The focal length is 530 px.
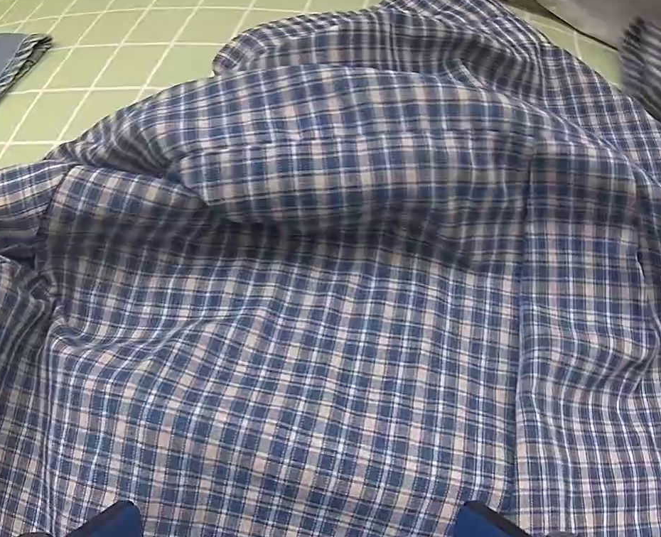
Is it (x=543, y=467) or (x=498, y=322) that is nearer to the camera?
(x=543, y=467)

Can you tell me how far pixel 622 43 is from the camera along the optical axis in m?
0.314

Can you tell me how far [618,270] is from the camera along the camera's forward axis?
0.698 feet

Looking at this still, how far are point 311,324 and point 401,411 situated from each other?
50 mm

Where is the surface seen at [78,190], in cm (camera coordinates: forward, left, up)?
(19.1, 9.7, 3.4)

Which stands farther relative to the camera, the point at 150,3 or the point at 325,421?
the point at 150,3

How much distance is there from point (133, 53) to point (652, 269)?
0.322 m

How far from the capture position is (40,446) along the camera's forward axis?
18.6 cm

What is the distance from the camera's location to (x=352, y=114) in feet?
0.671

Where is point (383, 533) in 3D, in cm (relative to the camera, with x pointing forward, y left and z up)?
(17.0, -2.0, -9.2)

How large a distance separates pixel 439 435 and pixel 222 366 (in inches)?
3.38

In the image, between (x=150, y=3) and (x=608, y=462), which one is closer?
(x=608, y=462)

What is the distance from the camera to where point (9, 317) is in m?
0.178

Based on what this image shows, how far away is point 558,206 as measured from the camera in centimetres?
21.5

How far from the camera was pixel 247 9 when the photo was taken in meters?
0.337

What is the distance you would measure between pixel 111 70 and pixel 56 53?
0.201 feet

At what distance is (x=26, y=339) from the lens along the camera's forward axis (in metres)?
0.188

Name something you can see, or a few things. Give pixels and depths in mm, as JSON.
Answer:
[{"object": "blue-and-white checked shirt", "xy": [299, 307], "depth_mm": 215}]
